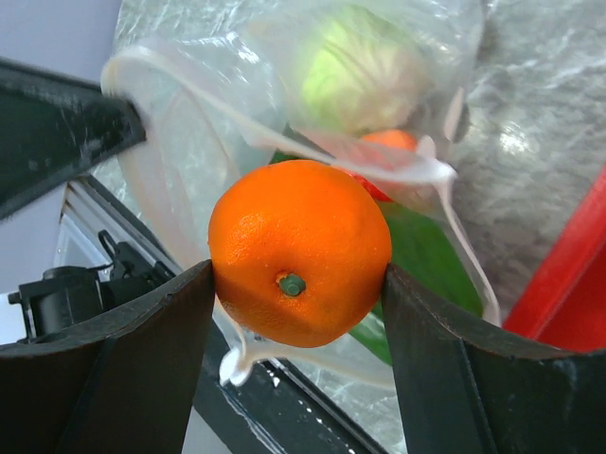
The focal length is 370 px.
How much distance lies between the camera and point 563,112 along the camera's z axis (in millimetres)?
234

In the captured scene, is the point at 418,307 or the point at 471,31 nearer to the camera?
the point at 418,307

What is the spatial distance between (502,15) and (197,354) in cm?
28.2

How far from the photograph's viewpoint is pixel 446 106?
27.5 centimetres

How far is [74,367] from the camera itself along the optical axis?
62 mm

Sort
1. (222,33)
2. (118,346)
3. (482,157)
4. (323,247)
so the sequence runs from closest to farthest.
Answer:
(118,346), (323,247), (482,157), (222,33)

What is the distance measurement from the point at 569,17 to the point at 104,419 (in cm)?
30.7

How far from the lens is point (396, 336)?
12.1cm

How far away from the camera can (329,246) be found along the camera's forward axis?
123 millimetres

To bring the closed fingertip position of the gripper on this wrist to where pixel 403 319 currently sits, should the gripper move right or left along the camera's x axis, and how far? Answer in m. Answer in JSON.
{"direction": "right", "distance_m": 0.033}

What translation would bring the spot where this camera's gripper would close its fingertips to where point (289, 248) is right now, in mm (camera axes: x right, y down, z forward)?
(-2, -11, -26)

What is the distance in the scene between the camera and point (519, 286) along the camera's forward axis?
0.823ft

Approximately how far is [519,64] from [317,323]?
0.230 meters

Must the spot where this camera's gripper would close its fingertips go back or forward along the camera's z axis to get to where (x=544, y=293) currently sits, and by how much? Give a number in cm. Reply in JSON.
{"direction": "forward", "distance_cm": 2.7}

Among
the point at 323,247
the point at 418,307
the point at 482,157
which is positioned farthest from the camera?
the point at 482,157

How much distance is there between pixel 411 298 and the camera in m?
0.104

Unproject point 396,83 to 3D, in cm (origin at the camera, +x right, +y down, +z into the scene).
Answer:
(5.4, -8.9, 23.4)

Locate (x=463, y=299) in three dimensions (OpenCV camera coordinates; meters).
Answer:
(0.078, 0.038, 0.190)

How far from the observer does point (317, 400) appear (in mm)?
352

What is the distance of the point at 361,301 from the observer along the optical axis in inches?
5.13

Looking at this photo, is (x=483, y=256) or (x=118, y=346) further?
(x=483, y=256)

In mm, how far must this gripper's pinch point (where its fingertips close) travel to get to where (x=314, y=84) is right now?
141

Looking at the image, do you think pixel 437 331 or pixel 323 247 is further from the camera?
pixel 323 247

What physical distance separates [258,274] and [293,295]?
1.4 cm

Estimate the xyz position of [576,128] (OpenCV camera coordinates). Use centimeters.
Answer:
(16.6, -6.1, 23.0)

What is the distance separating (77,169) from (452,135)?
0.801 ft

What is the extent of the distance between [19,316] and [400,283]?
391 mm
